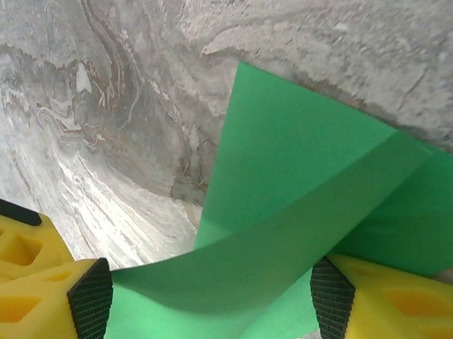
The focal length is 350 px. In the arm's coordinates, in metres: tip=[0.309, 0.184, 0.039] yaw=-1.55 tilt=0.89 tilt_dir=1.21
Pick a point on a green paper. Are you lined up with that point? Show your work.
Green paper: at (307, 164)
Going straight down, the gripper lands at: (247, 255)
Gap right in the picture ≈ 0.014 m
Gap up in the picture ≈ 0.029 m
Picture right, in the arm's axes = (cos(yaw), sin(yaw)) = (cos(-1.55), sin(-1.55)) = (0.021, -1.000)
Picture up, in the arm's axes = (-sin(yaw), cos(yaw)) = (1.000, 0.021)
Move = gap right * picture right + gap up * picture up = 0.014 * (0.021, -1.000) + 0.029 * (1.000, 0.021) = (0.029, -0.013) m
Target = tip + move = (0.309, 0.184) + (0.029, -0.013) = (0.338, 0.171) m
Length of the move = sqrt(0.029^2 + (-0.013)^2) = 0.032 m
Lined up (within 0.02 m)? 0.032 >= 0.02, so no
